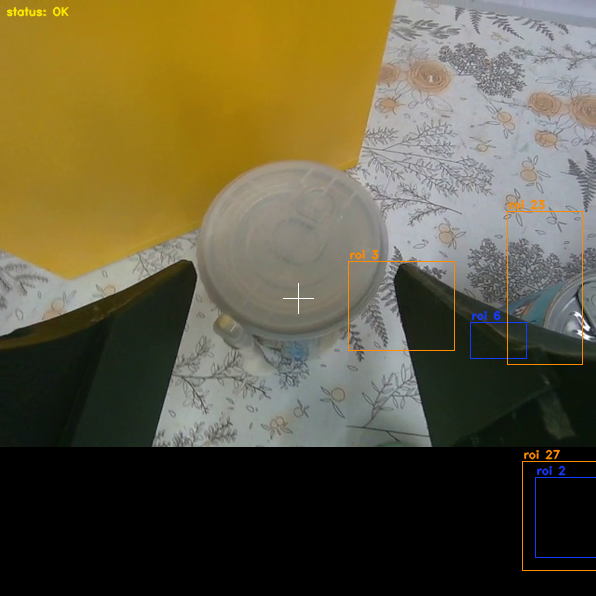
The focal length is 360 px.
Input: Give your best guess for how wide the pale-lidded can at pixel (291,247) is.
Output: 6.4 cm
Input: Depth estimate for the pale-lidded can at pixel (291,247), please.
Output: 12.3 cm
